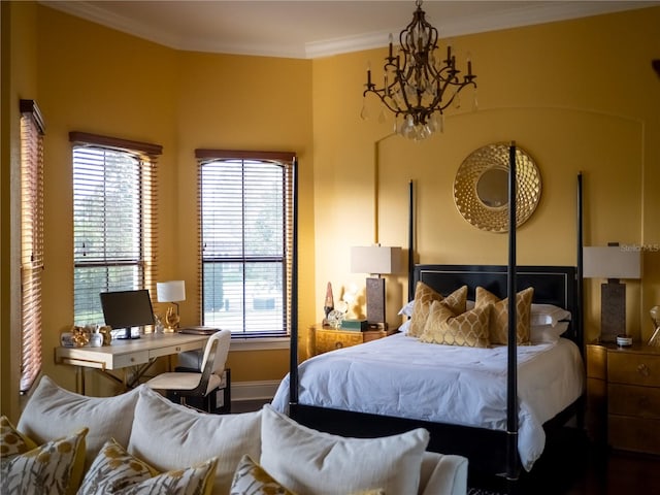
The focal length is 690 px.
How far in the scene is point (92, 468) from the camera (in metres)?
2.26

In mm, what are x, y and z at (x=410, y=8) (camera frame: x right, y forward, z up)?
(640, 5418, 1888)

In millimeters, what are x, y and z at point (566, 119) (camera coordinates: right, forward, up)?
(1866, 5402, 1012)

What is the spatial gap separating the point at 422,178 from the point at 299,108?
1358 mm

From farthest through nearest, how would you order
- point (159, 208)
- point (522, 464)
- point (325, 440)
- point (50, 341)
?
point (159, 208) → point (50, 341) → point (522, 464) → point (325, 440)

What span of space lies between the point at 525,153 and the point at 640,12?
1.31 m

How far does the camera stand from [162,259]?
6.00 meters

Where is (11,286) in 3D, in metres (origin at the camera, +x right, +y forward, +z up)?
(-1.74, 3.74, -0.21)

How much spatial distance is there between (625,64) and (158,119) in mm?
3835

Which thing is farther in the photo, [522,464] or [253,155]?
[253,155]

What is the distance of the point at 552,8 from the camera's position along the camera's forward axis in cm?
536

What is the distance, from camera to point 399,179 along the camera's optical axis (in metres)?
6.07

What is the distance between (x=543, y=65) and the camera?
17.9 feet

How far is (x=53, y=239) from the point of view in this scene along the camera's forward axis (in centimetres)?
505

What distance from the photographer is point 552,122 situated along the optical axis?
17.9ft

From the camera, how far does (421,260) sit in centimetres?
598

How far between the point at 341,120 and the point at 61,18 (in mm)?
2474

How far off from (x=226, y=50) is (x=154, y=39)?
0.66 m

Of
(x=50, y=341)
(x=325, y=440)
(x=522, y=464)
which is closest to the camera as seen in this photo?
(x=325, y=440)

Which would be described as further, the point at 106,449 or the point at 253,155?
the point at 253,155

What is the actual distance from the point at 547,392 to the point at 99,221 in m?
3.58

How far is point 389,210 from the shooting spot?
6125 millimetres

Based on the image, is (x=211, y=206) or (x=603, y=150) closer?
(x=603, y=150)
